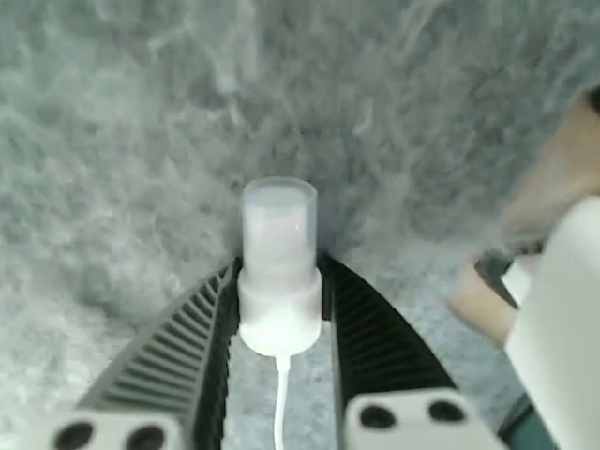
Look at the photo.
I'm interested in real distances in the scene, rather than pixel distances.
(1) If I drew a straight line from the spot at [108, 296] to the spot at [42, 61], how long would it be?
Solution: About 7.1 centimetres.
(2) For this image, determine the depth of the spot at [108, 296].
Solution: About 13.4 centimetres.
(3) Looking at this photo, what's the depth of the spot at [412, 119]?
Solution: About 10.6 centimetres.
